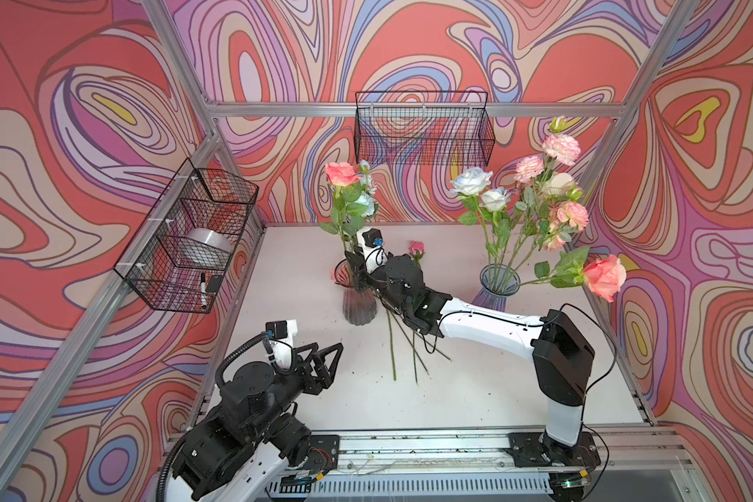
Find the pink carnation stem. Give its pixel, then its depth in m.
(536, 170), 0.699 m
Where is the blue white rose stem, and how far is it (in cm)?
(493, 202), 74.4 cm
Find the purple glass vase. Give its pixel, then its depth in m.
(498, 282), 0.846 m
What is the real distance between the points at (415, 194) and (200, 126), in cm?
70.2
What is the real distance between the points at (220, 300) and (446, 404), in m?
0.752
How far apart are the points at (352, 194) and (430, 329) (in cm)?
35.5
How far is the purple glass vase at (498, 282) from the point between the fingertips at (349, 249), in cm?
40.0
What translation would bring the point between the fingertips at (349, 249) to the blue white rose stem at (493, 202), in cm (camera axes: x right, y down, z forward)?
33.7, -11.0, -1.4
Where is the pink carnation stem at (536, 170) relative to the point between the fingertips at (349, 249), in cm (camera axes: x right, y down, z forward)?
41.7, -17.2, -6.0
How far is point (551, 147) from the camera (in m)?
0.669
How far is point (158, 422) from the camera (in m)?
0.735
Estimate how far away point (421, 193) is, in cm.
118.8
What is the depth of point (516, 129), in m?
1.006
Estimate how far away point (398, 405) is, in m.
0.825
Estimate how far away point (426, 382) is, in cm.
86.1
